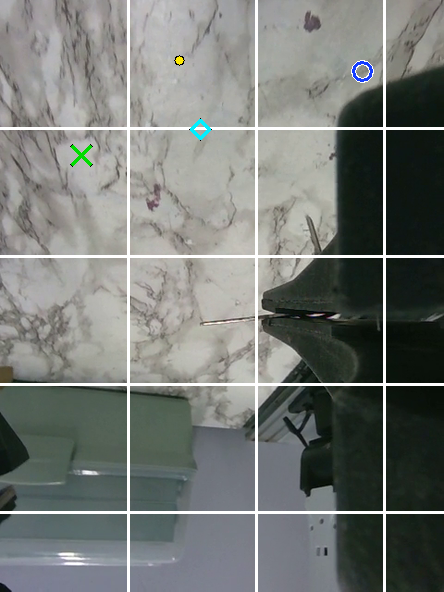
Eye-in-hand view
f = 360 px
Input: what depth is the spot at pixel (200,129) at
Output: approximately 22.6 cm
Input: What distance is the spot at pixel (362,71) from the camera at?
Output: approximately 19.9 cm
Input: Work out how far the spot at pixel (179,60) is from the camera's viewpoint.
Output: approximately 19.5 cm
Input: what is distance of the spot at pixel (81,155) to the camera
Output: approximately 24.1 cm
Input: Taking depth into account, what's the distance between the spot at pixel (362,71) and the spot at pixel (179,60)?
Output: approximately 10.1 cm
